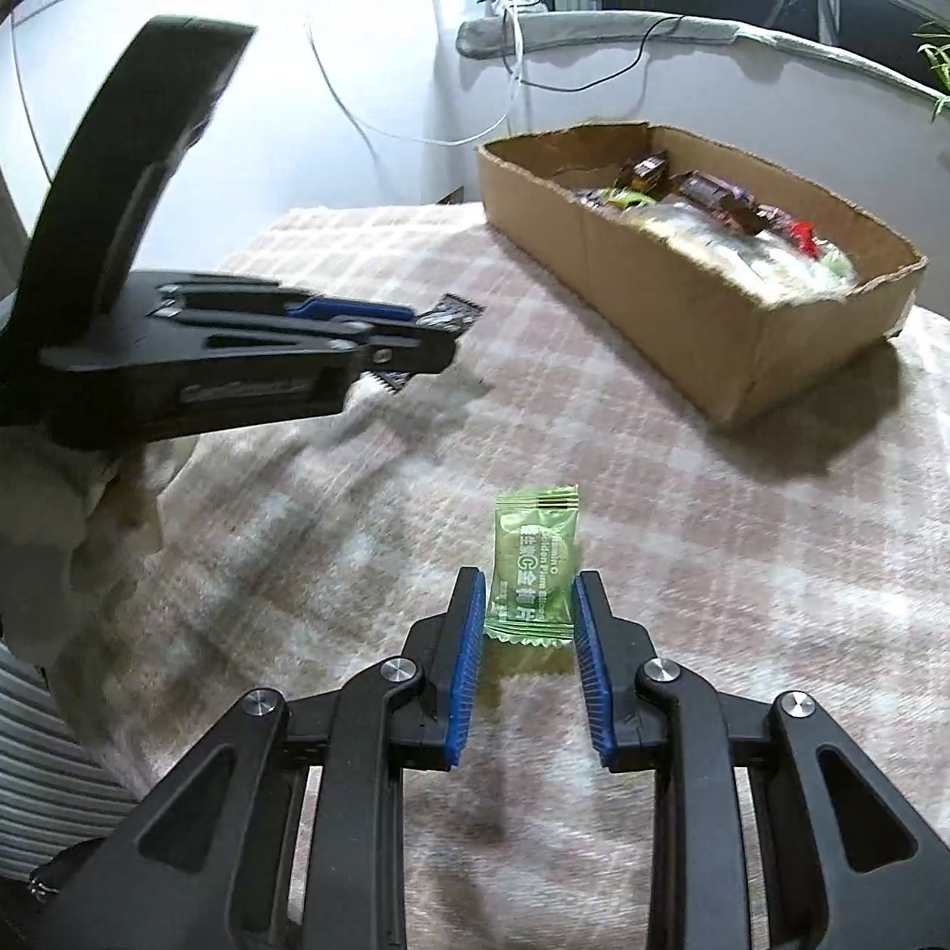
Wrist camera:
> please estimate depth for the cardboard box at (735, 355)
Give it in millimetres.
The depth is 144 mm.
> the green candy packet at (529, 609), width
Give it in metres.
Roughly 0.022 m.
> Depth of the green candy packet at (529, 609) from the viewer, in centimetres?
It's roughly 11.6 cm from the lens.
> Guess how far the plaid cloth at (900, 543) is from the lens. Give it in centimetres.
Its depth is about 13.4 cm.
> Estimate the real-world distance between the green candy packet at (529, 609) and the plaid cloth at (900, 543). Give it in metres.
About 0.150 m, straight-line.
